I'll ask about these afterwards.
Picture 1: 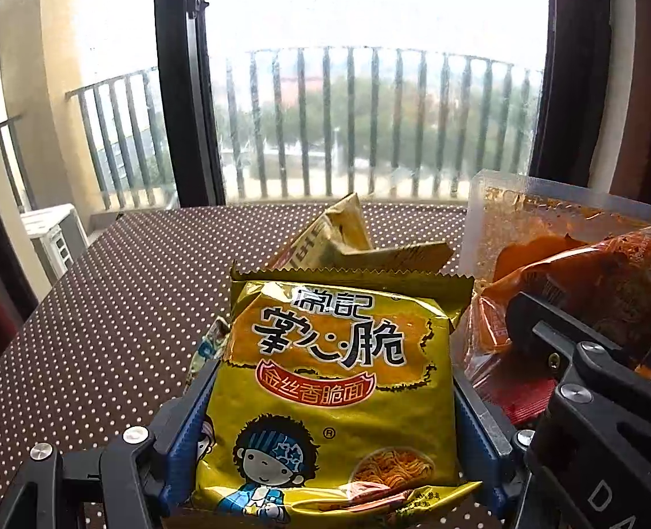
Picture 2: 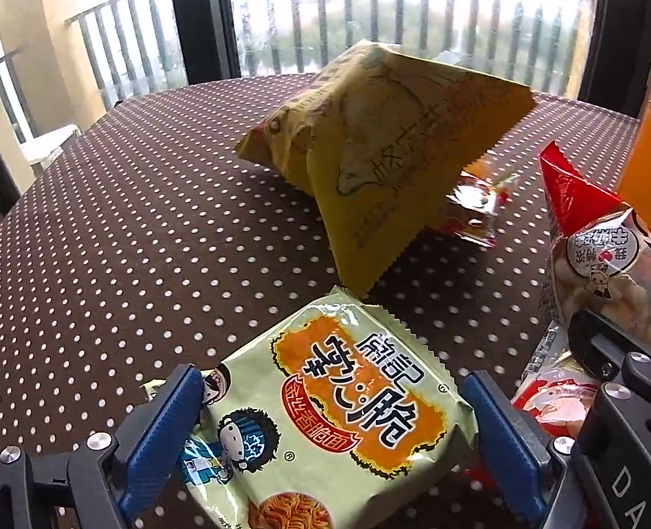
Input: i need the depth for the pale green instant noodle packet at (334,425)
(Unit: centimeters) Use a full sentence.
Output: The estimated depth of the pale green instant noodle packet at (334,425) from the camera is 9.4 centimetres.
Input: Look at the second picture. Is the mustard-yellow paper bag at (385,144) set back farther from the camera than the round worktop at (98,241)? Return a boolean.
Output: false
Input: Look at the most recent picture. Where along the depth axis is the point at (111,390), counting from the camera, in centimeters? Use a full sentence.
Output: The point at (111,390) is at a depth of 12.5 centimetres.
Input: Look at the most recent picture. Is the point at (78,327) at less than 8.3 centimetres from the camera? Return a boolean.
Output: false
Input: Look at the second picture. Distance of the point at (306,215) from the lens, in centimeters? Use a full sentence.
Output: The camera sees the point at (306,215) at a depth of 19.8 centimetres.
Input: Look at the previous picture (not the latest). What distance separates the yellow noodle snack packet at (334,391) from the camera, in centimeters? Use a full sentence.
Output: The yellow noodle snack packet at (334,391) has a depth from the camera of 8.6 centimetres.
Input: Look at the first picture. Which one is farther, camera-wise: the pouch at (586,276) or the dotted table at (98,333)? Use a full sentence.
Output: Measured from the camera, the farther of the pouch at (586,276) and the dotted table at (98,333) is the dotted table.
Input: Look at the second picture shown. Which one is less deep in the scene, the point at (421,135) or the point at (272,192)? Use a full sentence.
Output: Between the point at (421,135) and the point at (272,192), the one that comes first in depth is the point at (421,135).
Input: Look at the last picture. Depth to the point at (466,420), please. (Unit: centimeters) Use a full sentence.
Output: Seen from the camera, the point at (466,420) lies at a depth of 9.0 centimetres.
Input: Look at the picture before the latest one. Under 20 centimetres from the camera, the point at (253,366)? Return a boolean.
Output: true
